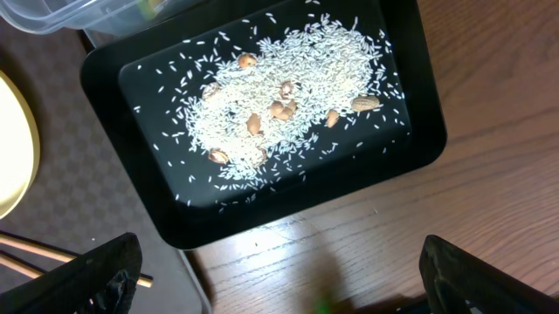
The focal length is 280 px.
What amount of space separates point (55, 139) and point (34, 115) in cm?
2.8

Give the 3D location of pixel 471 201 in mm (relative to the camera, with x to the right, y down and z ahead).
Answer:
(214, 51, 309)

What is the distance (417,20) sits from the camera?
22.8 cm

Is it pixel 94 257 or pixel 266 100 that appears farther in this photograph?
pixel 266 100

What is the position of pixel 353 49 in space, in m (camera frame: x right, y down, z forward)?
(0.071, -0.099, 0.262)

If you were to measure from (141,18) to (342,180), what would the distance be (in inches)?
8.96

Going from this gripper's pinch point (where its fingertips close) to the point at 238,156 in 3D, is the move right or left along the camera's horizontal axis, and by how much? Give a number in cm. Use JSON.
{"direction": "left", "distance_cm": 3.8}

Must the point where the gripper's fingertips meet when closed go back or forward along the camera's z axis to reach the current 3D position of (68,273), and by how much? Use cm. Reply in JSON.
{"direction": "back", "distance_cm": 2.8}

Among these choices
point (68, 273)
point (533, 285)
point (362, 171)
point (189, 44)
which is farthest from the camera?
point (533, 285)

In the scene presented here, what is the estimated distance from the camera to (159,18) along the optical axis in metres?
0.24

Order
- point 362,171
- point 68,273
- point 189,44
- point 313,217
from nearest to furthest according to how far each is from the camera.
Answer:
point 68,273, point 189,44, point 362,171, point 313,217

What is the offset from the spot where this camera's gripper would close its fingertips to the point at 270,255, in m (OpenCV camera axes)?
(-0.007, 0.076, 0.219)

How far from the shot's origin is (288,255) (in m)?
0.32

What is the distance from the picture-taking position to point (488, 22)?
26.5 cm

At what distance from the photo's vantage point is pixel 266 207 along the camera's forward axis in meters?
0.28

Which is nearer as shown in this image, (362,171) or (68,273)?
(68,273)

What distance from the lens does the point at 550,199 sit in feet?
1.02

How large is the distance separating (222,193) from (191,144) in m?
0.06

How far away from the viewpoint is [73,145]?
0.27 meters

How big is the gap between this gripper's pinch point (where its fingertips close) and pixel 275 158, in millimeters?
192

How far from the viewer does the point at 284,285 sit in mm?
324

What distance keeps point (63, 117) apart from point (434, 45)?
1.182 feet

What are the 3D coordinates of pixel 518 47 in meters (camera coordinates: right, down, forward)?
(0.234, -0.105, 0.272)

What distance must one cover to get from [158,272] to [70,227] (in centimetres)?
10.2

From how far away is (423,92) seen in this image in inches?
9.96

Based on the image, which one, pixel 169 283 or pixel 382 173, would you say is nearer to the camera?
pixel 382 173

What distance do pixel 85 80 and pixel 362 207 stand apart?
28.4cm
